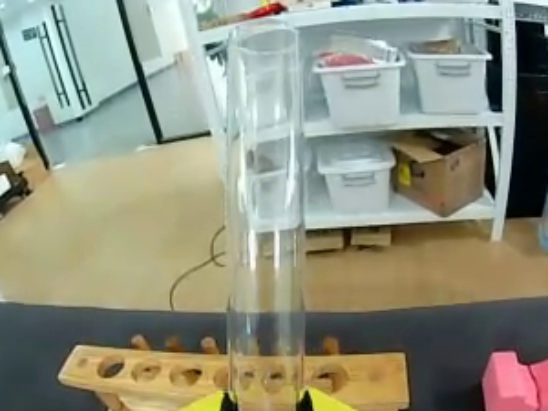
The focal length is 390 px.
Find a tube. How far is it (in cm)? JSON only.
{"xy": [267, 179], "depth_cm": 11.4}
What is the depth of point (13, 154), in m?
3.187
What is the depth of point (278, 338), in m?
0.114
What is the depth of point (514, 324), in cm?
30.8
